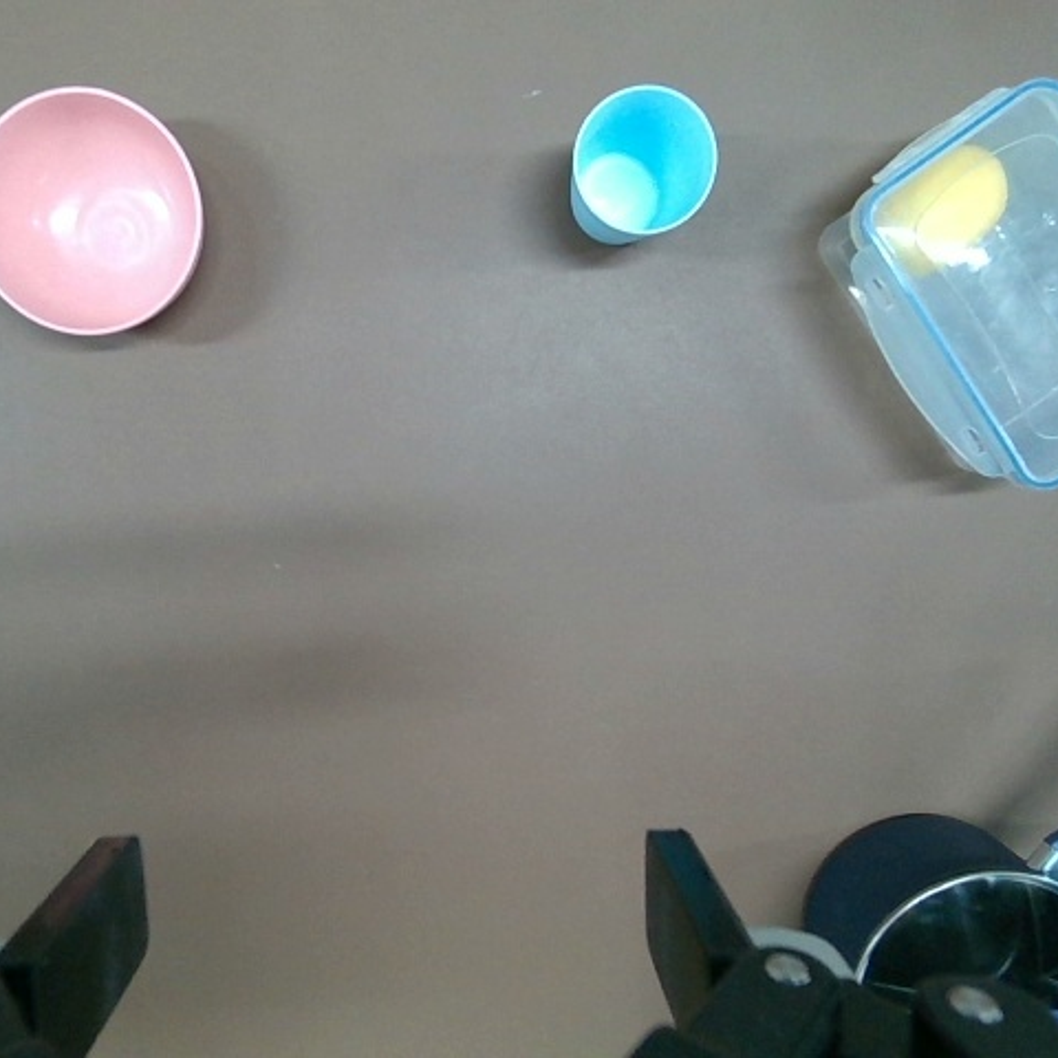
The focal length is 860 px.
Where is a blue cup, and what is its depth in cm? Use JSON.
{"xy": [649, 153], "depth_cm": 50.8}
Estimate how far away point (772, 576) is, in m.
0.56
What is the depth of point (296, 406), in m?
0.54
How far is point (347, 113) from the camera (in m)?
0.52
